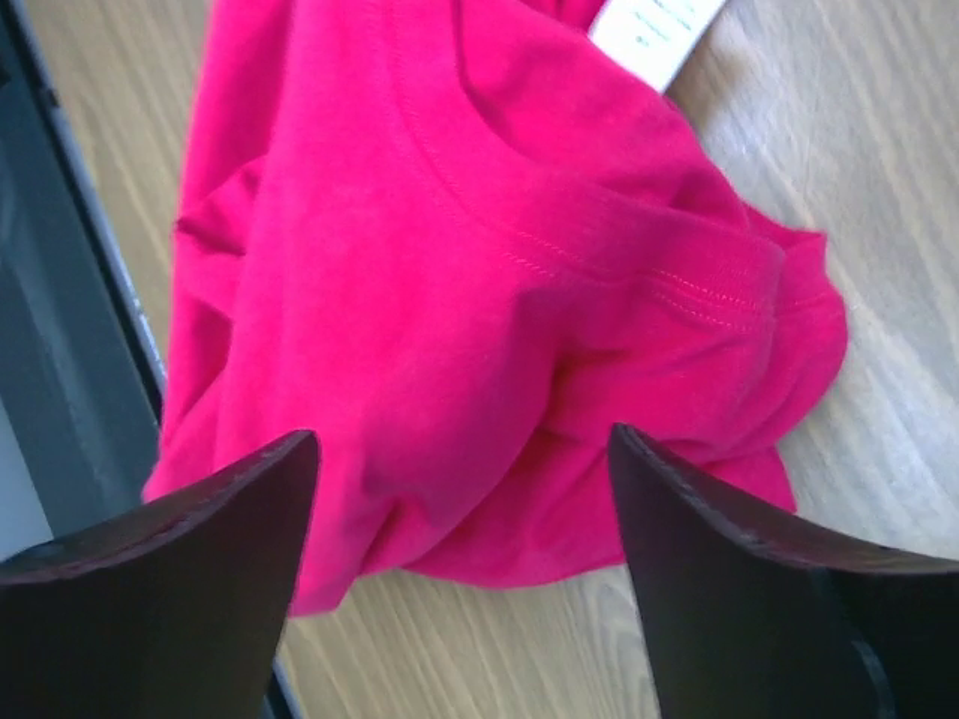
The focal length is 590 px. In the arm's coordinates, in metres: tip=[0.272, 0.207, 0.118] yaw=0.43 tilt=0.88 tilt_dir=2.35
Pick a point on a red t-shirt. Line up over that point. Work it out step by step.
Red t-shirt: pixel (468, 253)
Spot straight below the gripper: (472, 435)
Error right in the picture ≈ 0.000 m
Error up in the picture ≈ 0.047 m
Picture right, in the arm's axes = (cos(yaw), sin(yaw)) = (cos(0.43), sin(0.43)) = (0.909, 0.417)
Picture up, in the arm's axes = (-sin(yaw), cos(yaw)) = (-0.417, 0.909)
Move = error right × picture right + error up × picture up = 0.000 × (0.909, 0.417) + 0.047 × (-0.417, 0.909) = (-0.020, 0.043) m
New position = tip + move = (0.272, 0.207) + (-0.020, 0.043) = (0.252, 0.250) m
Distance to move = √((-0.020)² + 0.043²) = 0.047 m
Lined up already (within 0.02 m)? 0.047 ≥ 0.02, so no
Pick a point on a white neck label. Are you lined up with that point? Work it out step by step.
White neck label: pixel (651, 36)
Spot straight below the gripper: (472, 435)
Error right in the picture ≈ 0.042 m
Error up in the picture ≈ 0.106 m
Picture right, in the arm's axes = (cos(yaw), sin(yaw)) = (cos(0.43), sin(0.43)) = (0.909, 0.417)
Picture up, in the arm's axes = (-sin(yaw), cos(yaw)) = (-0.417, 0.909)
Move = error right × picture right + error up × picture up = 0.042 × (0.909, 0.417) + 0.106 × (-0.417, 0.909) = (-0.006, 0.114) m
New position = tip + move = (0.272, 0.207) + (-0.006, 0.114) = (0.266, 0.321) m
Distance to move = √((-0.006)² + 0.114²) = 0.114 m
Lined up (within 0.02 m)? 0.114 ≥ 0.02, so no
